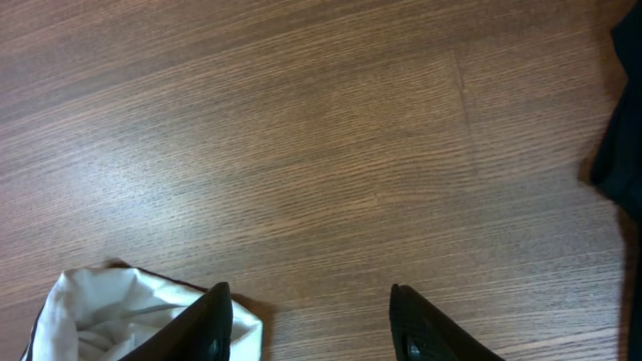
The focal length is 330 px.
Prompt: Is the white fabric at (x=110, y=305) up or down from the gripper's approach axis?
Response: down

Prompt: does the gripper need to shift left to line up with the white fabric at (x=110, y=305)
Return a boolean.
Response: True

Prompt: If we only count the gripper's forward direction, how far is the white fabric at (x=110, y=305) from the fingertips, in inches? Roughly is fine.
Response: 5

